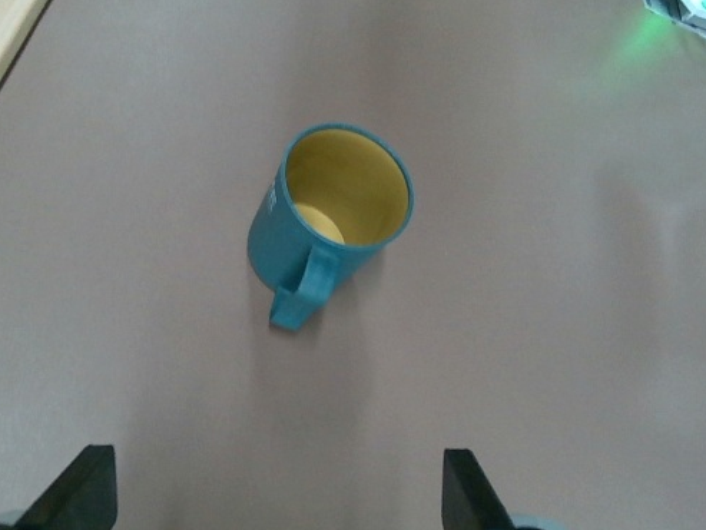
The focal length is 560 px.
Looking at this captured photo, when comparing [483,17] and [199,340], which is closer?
[199,340]

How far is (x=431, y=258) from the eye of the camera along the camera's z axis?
1.438 ft

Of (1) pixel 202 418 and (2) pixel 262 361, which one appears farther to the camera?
(2) pixel 262 361

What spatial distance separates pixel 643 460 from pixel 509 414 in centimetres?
12.2

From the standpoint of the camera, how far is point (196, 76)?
0.42m

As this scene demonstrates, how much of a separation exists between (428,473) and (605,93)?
477mm

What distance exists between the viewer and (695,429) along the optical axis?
18.67 inches

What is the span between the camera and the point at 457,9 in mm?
587

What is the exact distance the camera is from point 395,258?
425mm

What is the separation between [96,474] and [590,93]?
0.63 metres

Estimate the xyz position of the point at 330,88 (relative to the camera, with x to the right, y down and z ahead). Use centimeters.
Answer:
(-2.0, -15.2, 47.2)

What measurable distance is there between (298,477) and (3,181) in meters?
0.26

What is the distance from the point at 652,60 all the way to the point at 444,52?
0.32 meters

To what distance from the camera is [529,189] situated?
0.51 metres

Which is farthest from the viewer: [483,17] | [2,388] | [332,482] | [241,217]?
[483,17]

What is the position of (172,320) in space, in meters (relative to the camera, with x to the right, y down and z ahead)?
(-0.112, 0.034, 0.339)

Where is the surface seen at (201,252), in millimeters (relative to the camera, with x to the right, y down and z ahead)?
(-101, -8, 364)

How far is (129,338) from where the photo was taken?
0.32 metres

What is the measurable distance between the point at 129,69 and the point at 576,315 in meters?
0.41

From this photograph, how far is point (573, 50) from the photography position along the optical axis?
640mm

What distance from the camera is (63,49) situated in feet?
1.26

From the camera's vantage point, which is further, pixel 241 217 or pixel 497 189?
pixel 497 189

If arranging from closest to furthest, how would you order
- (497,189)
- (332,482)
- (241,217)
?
1. (332,482)
2. (241,217)
3. (497,189)
